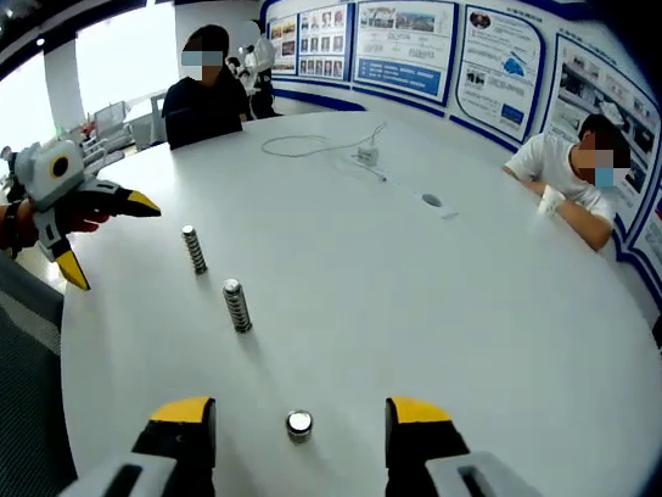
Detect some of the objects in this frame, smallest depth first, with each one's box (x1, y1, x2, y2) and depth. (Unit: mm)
1. small silver metal cylinder: [286, 409, 313, 443], 149 mm
2. small silver metal cylinder: [223, 279, 252, 333], 185 mm
3. small silver metal cylinder: [181, 225, 208, 274], 234 mm
4. white power adapter: [355, 145, 378, 167], 460 mm

